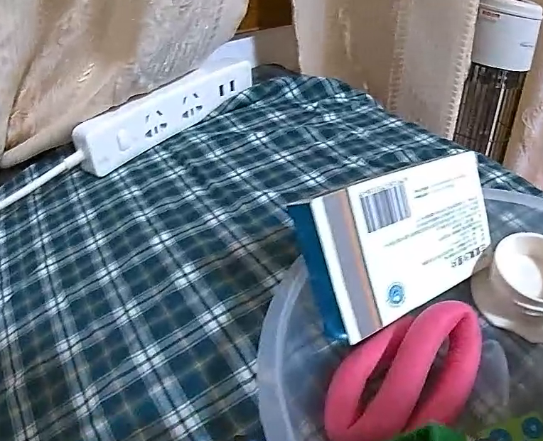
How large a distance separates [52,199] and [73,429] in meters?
0.223

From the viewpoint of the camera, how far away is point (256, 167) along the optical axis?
331 mm

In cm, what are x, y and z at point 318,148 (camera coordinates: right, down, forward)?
(3.6, -5.8, 34.7)

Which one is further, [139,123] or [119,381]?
[139,123]

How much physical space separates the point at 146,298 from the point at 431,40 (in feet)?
1.366

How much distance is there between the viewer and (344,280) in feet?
0.565

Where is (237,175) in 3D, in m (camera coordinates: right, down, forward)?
(-0.026, -0.034, 0.325)

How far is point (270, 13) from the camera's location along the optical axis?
0.504 m

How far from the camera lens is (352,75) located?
544mm

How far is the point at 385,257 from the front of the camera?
18.0 centimetres

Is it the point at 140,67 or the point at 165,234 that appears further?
the point at 140,67

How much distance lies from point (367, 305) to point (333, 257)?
0.087 ft

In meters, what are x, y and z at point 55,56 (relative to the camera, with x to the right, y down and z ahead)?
(-0.219, -0.175, 0.382)

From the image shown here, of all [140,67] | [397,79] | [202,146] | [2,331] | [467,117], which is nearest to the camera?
[2,331]

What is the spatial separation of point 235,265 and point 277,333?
0.084 m

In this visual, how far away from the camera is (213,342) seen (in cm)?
20.2

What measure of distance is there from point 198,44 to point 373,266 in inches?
10.91

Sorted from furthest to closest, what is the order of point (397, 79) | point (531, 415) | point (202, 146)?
point (397, 79) → point (202, 146) → point (531, 415)

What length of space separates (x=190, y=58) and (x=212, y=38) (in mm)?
26

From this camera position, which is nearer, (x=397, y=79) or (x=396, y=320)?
(x=396, y=320)

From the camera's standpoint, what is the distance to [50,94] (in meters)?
0.381

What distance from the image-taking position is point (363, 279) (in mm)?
176

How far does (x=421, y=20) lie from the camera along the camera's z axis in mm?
449
